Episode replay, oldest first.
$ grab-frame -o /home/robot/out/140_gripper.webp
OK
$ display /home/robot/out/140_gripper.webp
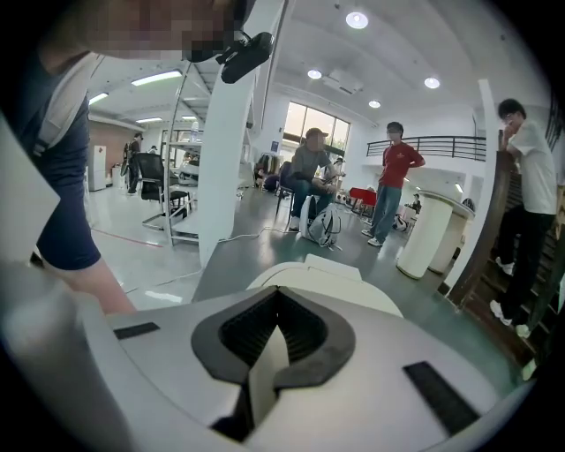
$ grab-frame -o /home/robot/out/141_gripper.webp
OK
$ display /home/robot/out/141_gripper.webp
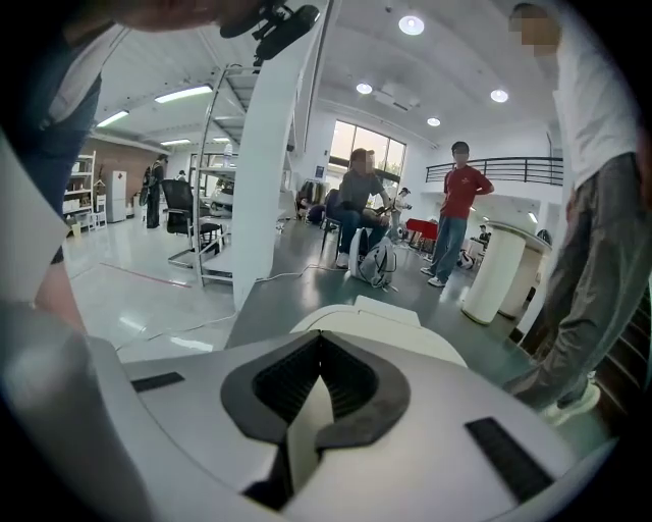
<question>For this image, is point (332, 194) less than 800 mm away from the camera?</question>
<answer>nope</answer>
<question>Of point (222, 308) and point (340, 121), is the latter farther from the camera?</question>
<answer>yep</answer>
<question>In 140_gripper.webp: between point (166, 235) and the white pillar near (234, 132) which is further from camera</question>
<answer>point (166, 235)</answer>
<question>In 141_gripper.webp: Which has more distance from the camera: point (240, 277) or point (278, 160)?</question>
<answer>point (240, 277)</answer>
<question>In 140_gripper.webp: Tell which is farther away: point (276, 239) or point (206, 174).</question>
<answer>point (276, 239)</answer>
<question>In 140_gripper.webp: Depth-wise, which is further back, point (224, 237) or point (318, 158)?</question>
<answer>point (318, 158)</answer>
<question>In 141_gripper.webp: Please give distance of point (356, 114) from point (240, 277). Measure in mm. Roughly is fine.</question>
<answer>about 7650 mm</answer>
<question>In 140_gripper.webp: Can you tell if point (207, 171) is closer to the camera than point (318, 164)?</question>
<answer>yep</answer>
